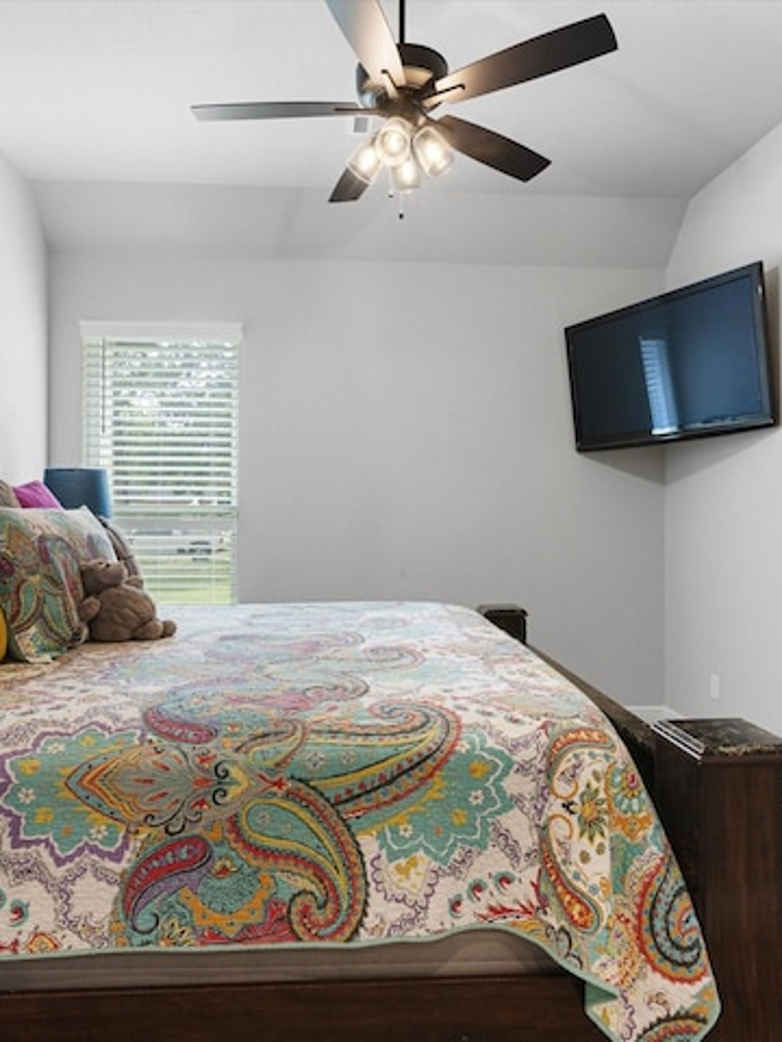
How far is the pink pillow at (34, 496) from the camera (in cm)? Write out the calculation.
Opposite edges: (12, 488), (61, 506)
Physical span ~ 18.4 cm
Span in the image = sqrt((61 - 12)**2 + (506 - 488)**2) = 52 px
Focal length ~ 790 px
Distance = focal length * physical span / span in the image = 790 * 18.4 / 52 = 279.5 cm
